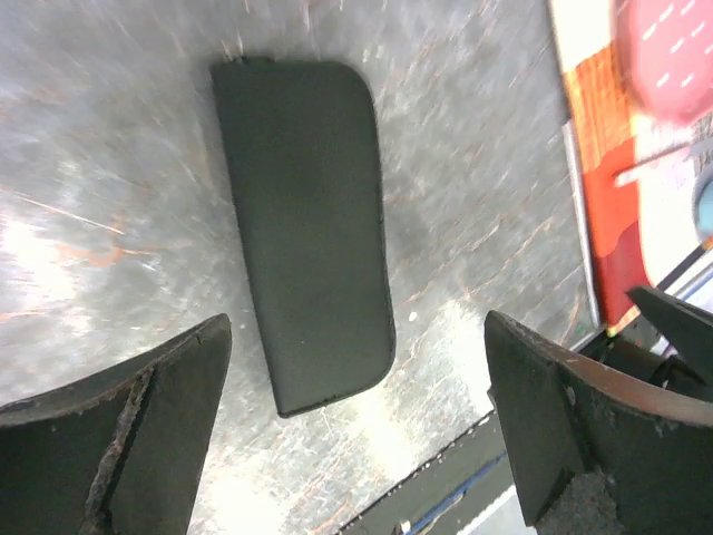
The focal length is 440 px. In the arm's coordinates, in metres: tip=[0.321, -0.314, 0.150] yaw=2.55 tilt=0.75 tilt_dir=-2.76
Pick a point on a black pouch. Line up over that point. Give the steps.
Black pouch: pixel (298, 122)
Where the gripper would land: (261, 249)
Offset right in the image ≈ 0.024 m
Offset up in the image ≈ 0.072 m
Image right, in the arm's axes = (cos(yaw), sin(yaw)) = (cos(2.55), sin(2.55)) = (-0.830, 0.558)
Image up, in the arm's axes = (-sin(yaw), cos(yaw)) = (-0.558, -0.830)
Move = offset right · image right + offset up · image up = 0.024 · (-0.830, 0.558) + 0.072 · (-0.558, -0.830) = (-0.060, -0.046) m
Goal = tip + move = (0.321, -0.314) + (-0.060, -0.046) = (0.261, -0.360) m
Distance to move = √((-0.060)² + (-0.046)²) = 0.076 m
Already lined up (within 0.02 m)? 0.076 ≥ 0.02, so no
